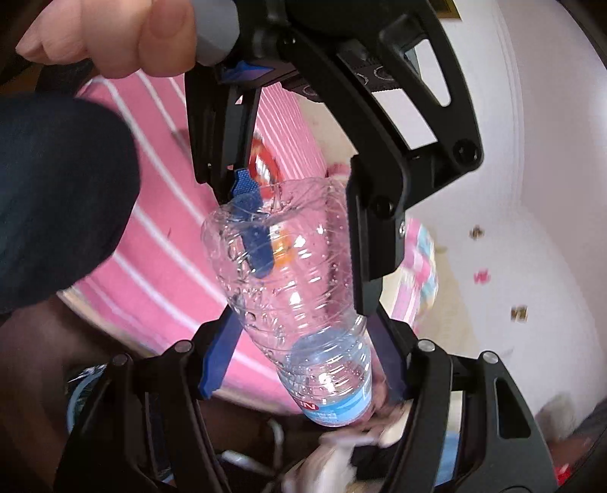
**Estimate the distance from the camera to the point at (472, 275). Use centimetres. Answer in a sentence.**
From where the picture was taken, the point at (472, 275) is about 179 centimetres away.

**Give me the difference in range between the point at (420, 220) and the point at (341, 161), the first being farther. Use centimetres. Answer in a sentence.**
The offset in depth of the point at (420, 220) relative to the point at (341, 161) is 38 centimetres.

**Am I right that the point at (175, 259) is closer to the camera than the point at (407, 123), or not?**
Yes

